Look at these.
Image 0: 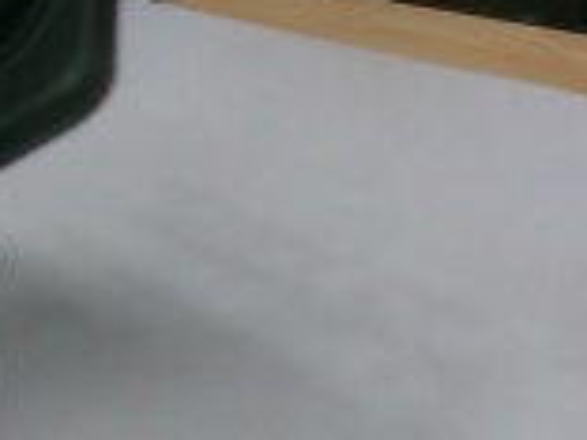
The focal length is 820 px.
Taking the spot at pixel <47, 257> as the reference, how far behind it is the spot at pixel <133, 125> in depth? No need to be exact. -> 89 millimetres
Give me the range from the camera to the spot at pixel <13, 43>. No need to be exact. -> 200 millimetres
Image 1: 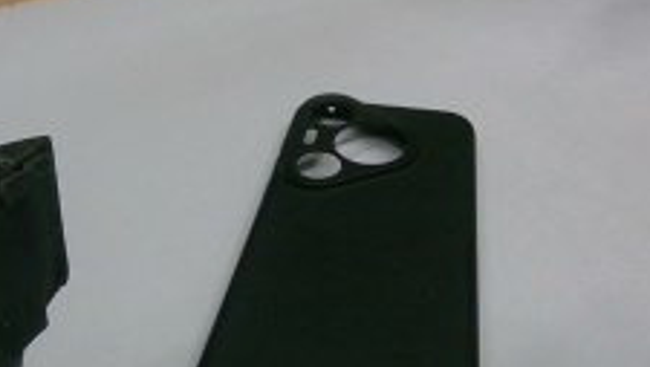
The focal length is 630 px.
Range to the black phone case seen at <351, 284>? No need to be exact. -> 199 millimetres
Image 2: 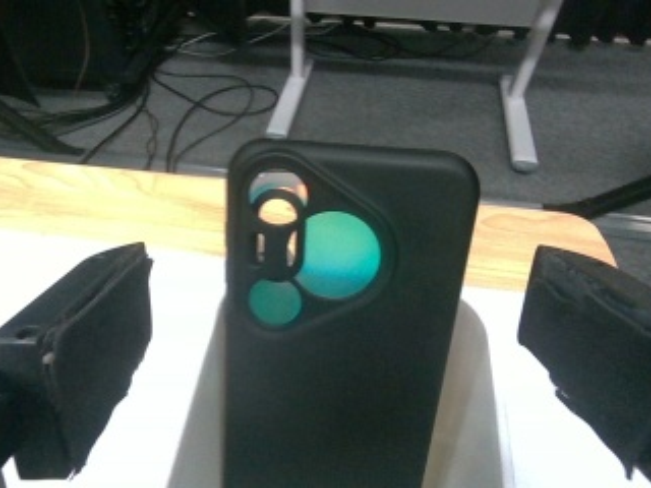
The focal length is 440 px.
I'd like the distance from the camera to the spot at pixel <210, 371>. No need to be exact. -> 147 millimetres
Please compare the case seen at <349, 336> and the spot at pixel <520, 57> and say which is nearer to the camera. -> the case seen at <349, 336>
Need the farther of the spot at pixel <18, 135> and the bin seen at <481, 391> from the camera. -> the spot at pixel <18, 135>
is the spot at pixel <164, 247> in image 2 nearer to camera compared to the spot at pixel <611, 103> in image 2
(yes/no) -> yes
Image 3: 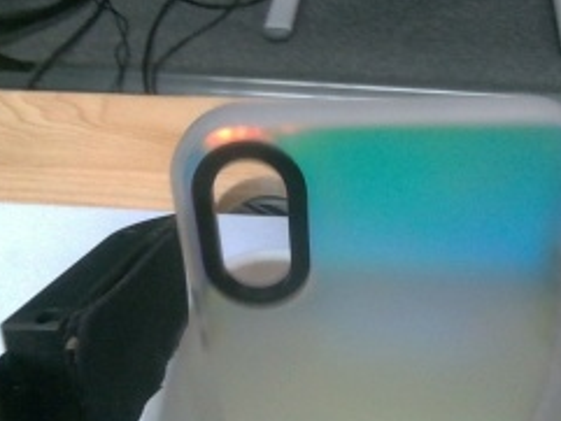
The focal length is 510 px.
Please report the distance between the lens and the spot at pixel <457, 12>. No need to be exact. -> 1319 millimetres
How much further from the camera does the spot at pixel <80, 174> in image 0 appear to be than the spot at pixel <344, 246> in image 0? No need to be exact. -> 85 millimetres
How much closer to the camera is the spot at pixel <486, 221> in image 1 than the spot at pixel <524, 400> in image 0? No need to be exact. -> 46 millimetres
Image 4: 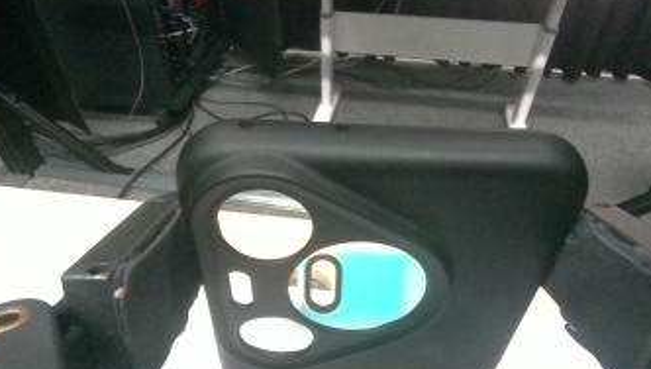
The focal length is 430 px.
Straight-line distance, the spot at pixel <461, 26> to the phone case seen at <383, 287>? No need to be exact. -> 1555 millimetres
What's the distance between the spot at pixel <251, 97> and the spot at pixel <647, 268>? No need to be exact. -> 1854 millimetres
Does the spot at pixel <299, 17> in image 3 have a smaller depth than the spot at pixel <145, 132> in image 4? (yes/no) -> yes
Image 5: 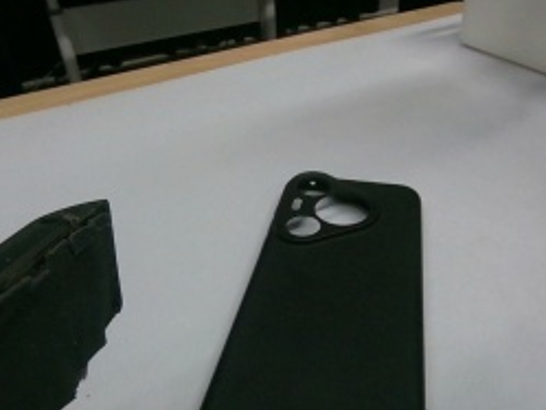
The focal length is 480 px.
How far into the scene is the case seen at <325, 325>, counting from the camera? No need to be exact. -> 192 millimetres
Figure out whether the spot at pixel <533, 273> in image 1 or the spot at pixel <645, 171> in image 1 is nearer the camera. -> the spot at pixel <533, 273> in image 1
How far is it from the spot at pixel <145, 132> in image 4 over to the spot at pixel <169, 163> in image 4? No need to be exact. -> 188 millimetres
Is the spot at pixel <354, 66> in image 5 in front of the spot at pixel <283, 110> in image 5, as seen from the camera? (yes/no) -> no
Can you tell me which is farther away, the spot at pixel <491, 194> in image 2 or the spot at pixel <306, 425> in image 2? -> the spot at pixel <491, 194> in image 2
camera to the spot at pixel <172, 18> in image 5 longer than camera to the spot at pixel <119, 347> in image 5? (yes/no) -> yes
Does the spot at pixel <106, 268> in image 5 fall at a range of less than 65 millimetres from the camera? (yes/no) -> no
